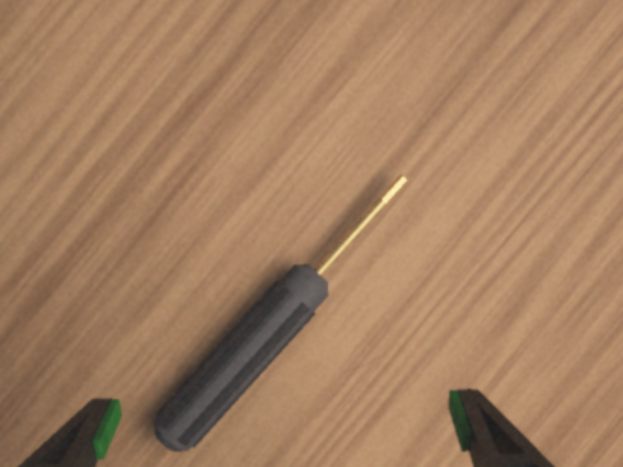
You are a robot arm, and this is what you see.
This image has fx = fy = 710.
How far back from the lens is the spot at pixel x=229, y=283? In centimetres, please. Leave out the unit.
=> 22.8
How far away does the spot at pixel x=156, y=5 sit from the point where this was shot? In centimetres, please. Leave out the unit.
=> 21.9
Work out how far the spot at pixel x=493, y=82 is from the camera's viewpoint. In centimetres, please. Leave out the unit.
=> 23.9
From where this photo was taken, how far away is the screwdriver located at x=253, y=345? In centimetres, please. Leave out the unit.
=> 21.5
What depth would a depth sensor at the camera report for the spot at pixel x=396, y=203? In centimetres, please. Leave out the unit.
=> 23.6
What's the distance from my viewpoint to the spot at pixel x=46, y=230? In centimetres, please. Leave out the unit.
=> 21.7
